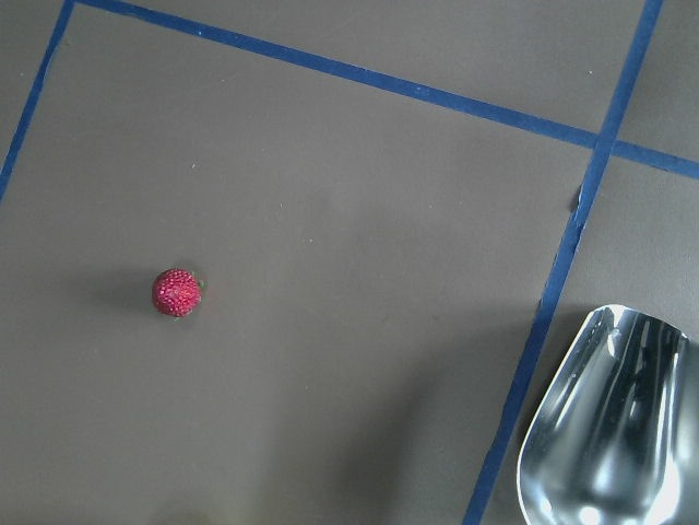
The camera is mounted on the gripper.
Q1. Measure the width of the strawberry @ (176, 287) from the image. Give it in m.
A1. around 0.030m

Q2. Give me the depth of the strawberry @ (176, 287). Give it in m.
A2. around 0.327m

